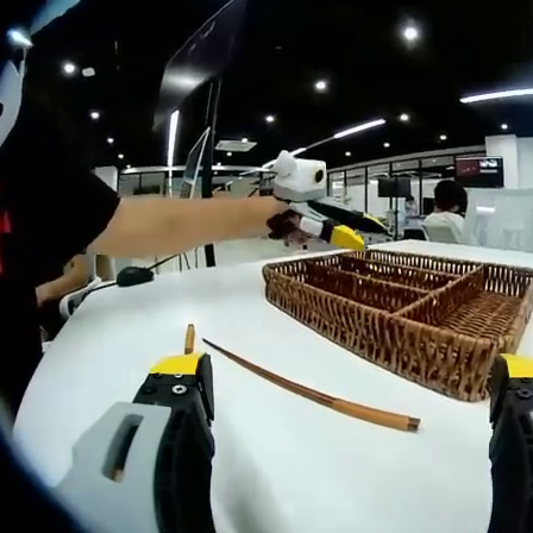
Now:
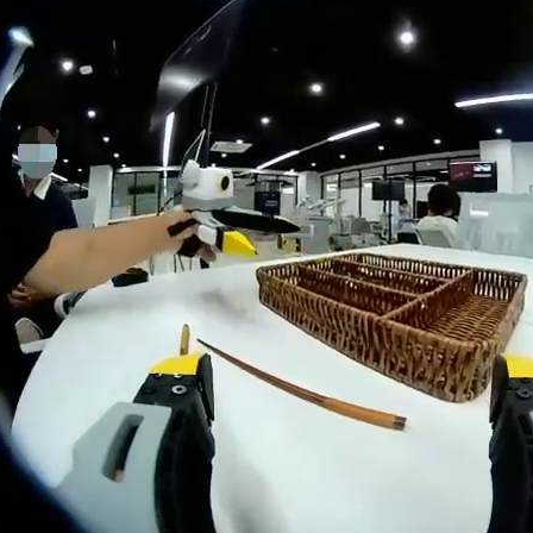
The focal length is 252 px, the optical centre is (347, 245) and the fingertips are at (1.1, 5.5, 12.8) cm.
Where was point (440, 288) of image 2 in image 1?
[451, 284]
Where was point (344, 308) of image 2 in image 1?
[354, 305]
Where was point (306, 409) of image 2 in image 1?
[313, 410]
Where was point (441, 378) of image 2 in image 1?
[456, 377]
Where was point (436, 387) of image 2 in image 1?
[449, 386]
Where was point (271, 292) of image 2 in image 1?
[278, 289]
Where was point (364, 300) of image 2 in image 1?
[373, 297]
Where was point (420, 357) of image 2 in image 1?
[433, 355]
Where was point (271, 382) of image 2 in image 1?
[278, 382]
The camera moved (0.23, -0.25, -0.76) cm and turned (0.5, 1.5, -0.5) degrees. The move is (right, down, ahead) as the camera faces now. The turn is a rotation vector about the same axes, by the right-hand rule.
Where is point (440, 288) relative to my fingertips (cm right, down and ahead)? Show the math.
Match in image 1: (451, 284)
Lens distortion: small
With the camera's turn undone = (451, 284) rotated by (-0.5, -1.5, 0.5) degrees = (443, 287)
Disparity in x = 443 − 440 = 3 px, too small to triangulate
Estimated depth ≈ 28.3 cm
Right of the camera ≈ 11.2 cm
Down from the camera ≈ 5.1 cm
From the fingertips = (right, down, depth) − fingertips = (11.2, 5.1, 28.3) − (1.1, 5.5, 12.8) = (10.1, -0.4, 15.5) cm
If I closed now, would that point be between the fingertips? no
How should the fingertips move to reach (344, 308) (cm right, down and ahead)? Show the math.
Match in image 1: (354, 305)
Lens distortion: small
With the camera's turn undone = (354, 305) rotated by (-0.5, -1.5, 0.5) degrees = (347, 307)
Disparity in x = 347 − 344 = 3 px, too small to triangulate
Estimated depth ≈ 22.7 cm
Right of the camera = (x − centre x) × depth / focal length = (344 − 347) × 22.7 / 252 = -0.3 cm
Down from the camera = (y − centre y) × depth / focal length = (308 − 245) × 22.7 / 252 = 5.7 cm
From the fingertips = (right, down, depth) − fingertips = (-0.3, 5.7, 22.7) − (1.1, 5.5, 12.8) = (-1.4, 0.2, 9.9) cm
If I closed now, would that point be between the fingertips? no
